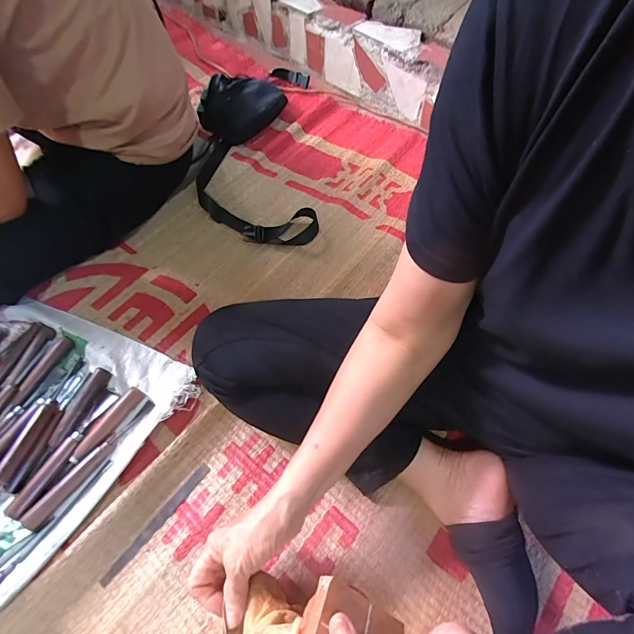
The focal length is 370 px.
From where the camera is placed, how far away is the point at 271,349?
1.427 feet

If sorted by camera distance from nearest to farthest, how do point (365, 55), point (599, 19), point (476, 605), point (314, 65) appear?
point (599, 19), point (476, 605), point (365, 55), point (314, 65)

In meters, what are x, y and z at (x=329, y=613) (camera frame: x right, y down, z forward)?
(0.009, 0.212, 0.266)

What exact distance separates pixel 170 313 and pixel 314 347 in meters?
0.289

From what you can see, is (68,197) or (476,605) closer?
(476,605)

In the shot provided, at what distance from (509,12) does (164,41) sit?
0.576 metres

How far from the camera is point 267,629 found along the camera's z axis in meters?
0.318

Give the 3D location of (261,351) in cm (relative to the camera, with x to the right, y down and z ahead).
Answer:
(-6.4, 4.0, 43.3)

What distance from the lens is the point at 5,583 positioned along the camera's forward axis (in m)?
0.389

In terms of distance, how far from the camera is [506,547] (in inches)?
15.79

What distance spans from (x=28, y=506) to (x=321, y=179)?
0.691 meters

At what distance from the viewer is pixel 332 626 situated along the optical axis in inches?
10.19

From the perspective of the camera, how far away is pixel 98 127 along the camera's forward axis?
0.533 meters

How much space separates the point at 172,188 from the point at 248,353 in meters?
0.434

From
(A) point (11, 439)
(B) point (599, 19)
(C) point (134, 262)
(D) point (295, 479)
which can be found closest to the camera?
(B) point (599, 19)

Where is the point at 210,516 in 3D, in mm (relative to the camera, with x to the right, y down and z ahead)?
(-132, 248, 462)

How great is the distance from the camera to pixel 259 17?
910 mm

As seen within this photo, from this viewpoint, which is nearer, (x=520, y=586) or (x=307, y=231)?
(x=520, y=586)

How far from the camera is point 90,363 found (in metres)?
0.545

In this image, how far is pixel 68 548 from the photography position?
41.7 cm

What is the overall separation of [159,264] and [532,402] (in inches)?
23.07

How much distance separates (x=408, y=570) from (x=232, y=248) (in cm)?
54.2

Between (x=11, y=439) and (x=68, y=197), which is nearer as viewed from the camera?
(x=11, y=439)
